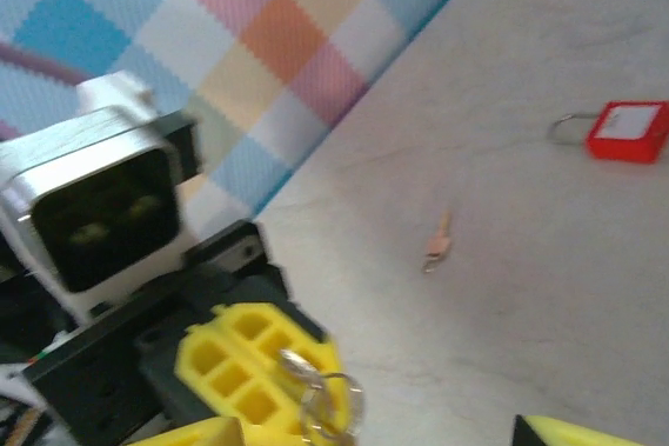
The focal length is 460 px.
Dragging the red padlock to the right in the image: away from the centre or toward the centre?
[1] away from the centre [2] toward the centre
[1]
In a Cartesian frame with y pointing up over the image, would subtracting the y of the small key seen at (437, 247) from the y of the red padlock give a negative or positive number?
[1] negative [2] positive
[2]
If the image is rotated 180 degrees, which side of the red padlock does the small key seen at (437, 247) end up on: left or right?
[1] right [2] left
[1]
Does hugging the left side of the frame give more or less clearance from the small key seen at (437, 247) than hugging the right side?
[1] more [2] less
[1]
